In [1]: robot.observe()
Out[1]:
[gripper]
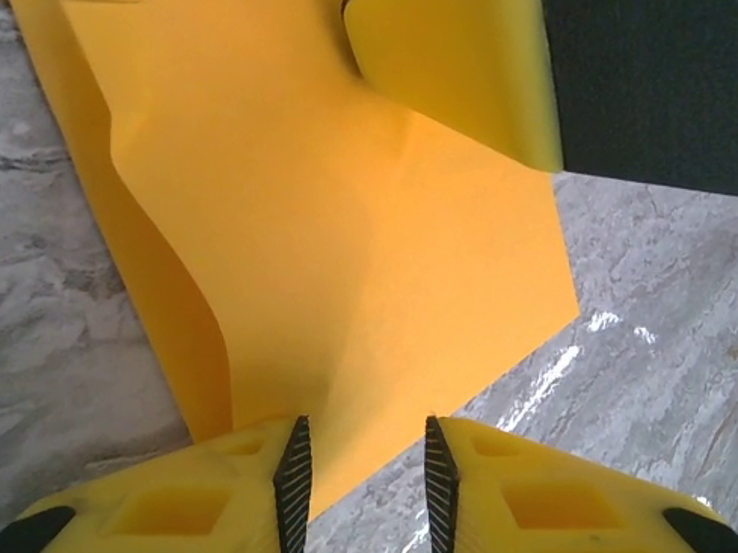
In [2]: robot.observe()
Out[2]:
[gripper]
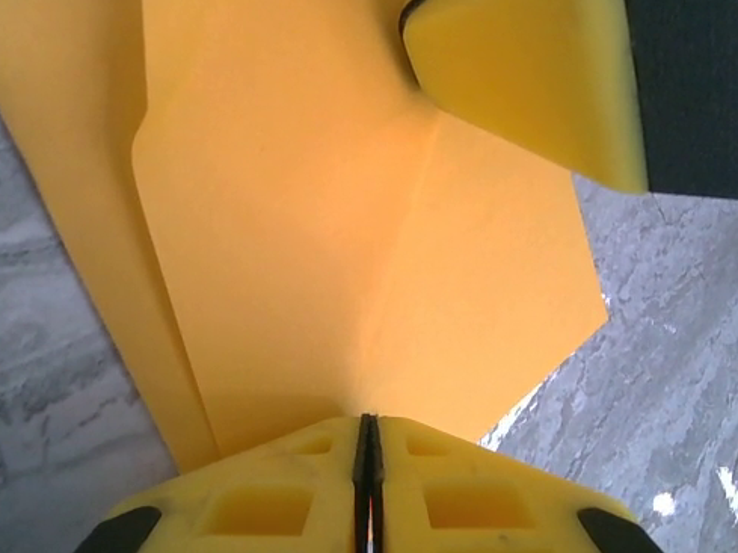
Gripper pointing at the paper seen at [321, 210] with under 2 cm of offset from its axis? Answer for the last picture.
nope

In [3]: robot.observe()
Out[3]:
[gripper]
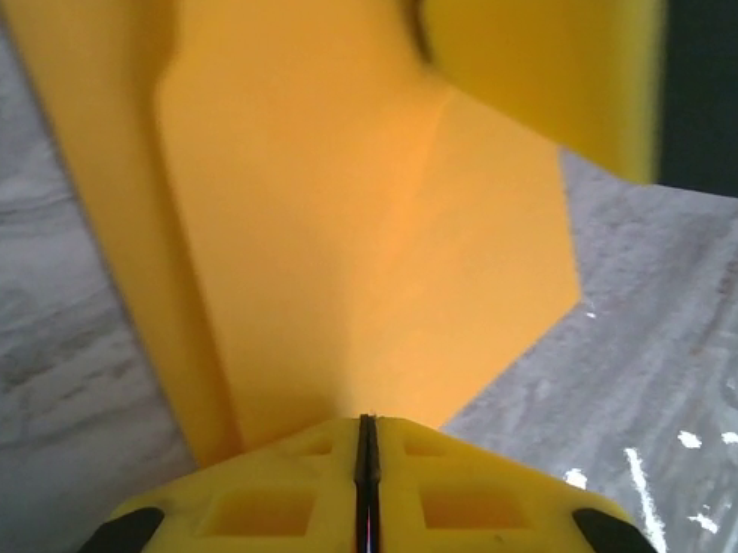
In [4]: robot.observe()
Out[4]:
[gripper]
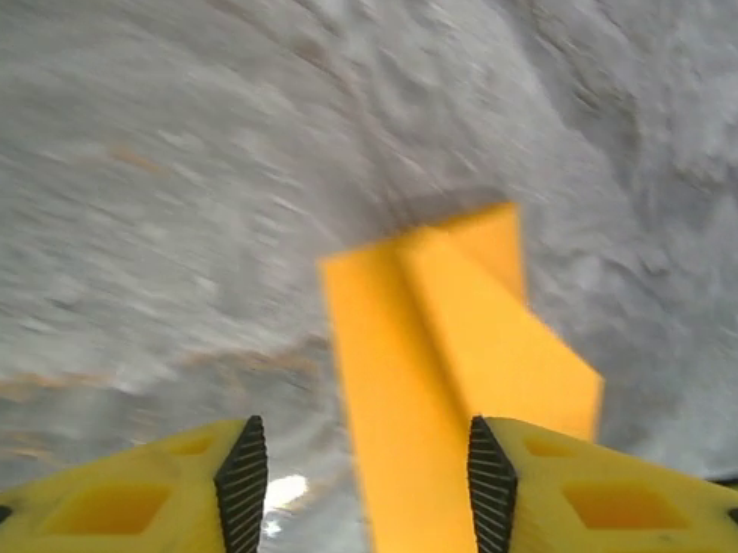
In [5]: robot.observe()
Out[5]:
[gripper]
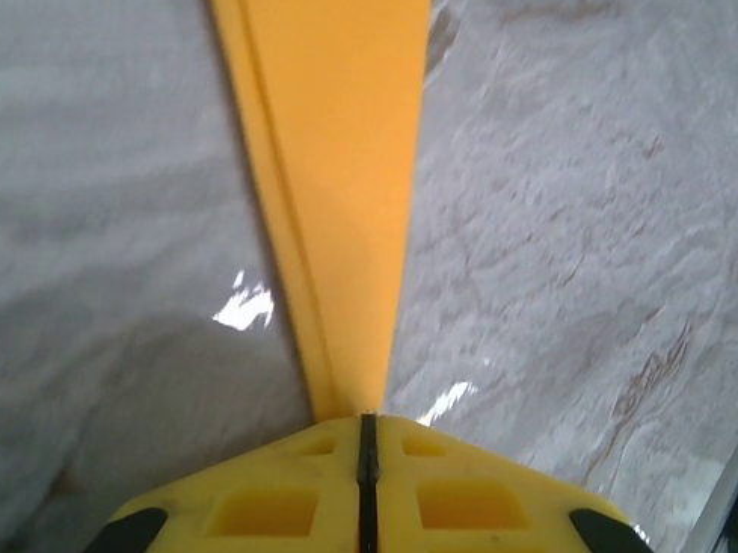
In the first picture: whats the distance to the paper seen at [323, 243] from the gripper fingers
approx. 3 cm

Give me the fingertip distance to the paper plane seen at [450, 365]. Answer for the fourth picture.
approx. 11 cm

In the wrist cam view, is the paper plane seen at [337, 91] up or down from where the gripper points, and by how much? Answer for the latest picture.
5 cm up

